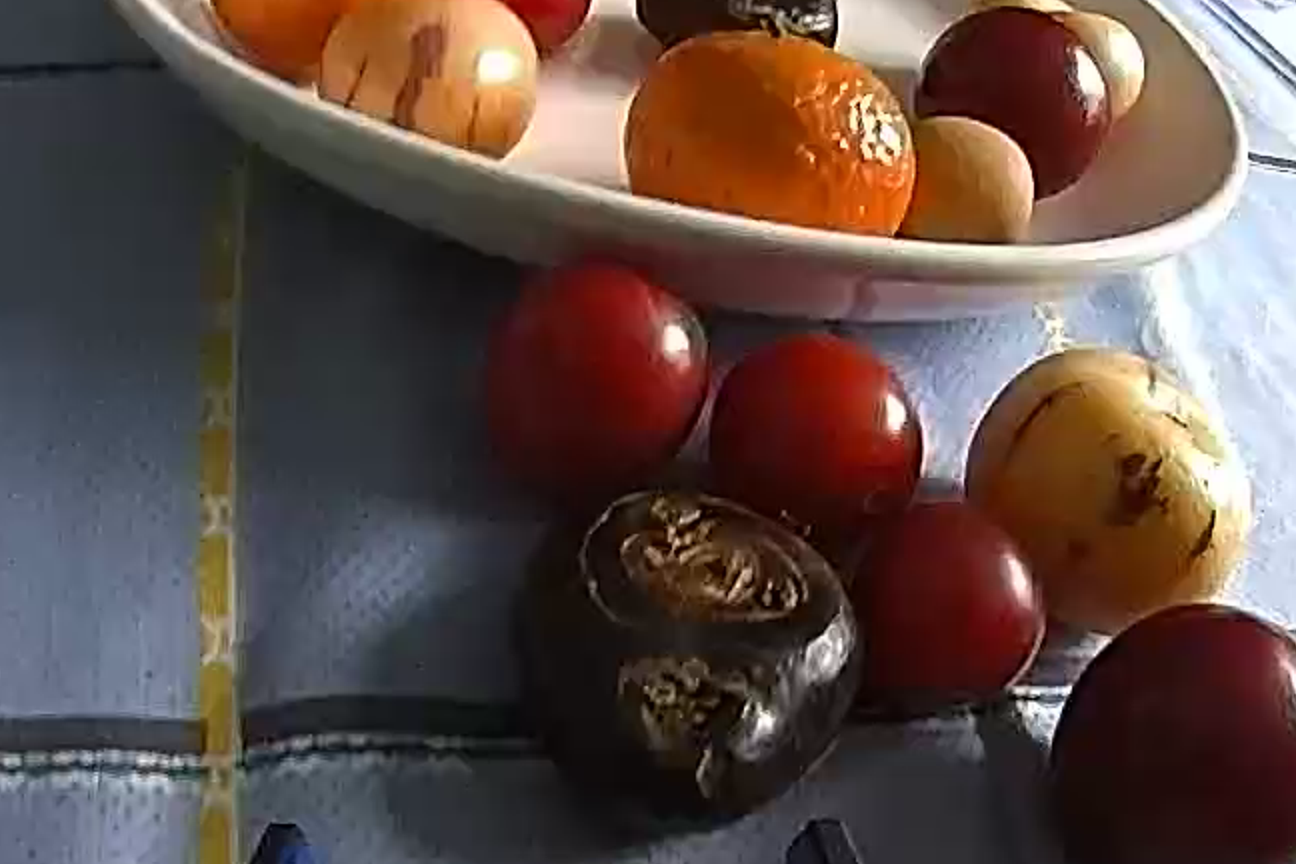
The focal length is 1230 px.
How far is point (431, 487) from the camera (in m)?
0.177
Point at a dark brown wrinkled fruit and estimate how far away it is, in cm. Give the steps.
Location: (685, 655)
Edge pixels: (531, 581), (842, 723)
Size in the image = sqrt((842 - 531)^2 + (723 - 581)^2) = 342 px
Actual size: about 4.1 cm
Distance = focal length * actual size / size in the image = 1230 * 4.1 / 342 = 14.7 cm
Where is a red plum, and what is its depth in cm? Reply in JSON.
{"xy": [1199, 755], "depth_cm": 13.3}
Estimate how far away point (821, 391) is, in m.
0.165
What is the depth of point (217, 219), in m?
0.210
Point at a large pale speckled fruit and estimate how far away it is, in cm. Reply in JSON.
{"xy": [1109, 489], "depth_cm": 15.2}
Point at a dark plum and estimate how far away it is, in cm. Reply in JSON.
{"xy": [1019, 95], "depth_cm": 21.8}
